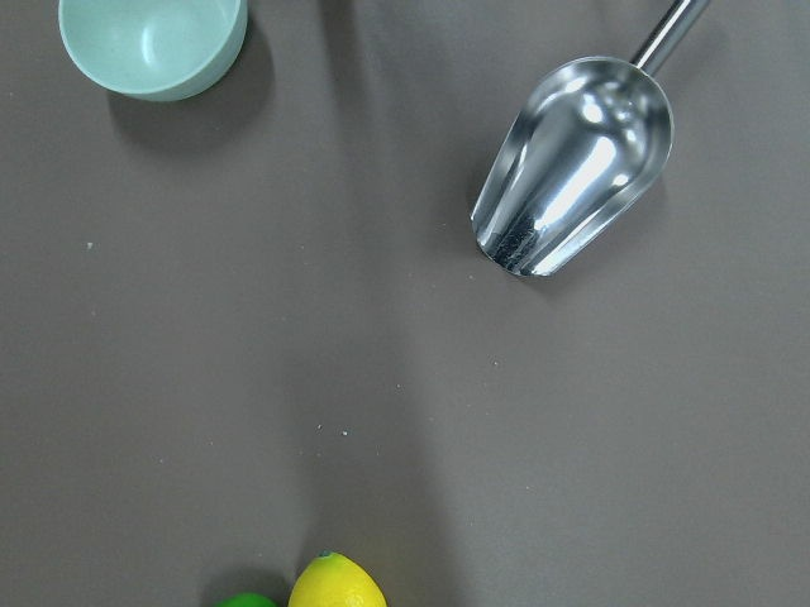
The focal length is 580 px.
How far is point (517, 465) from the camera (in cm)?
40.2
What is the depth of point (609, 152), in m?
0.386
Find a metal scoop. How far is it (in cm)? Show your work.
Position in the image: (586, 146)
Edge pixels: (537, 88), (660, 170)
Apparent size = sqrt((660 - 537)^2 + (170 - 88)^2) = 148 px
Actual size ≈ 9.5 cm
Depth = focal length * actual size / apparent size = 580 * 9.5 / 148 = 37.2 cm
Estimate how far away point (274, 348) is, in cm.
43.0
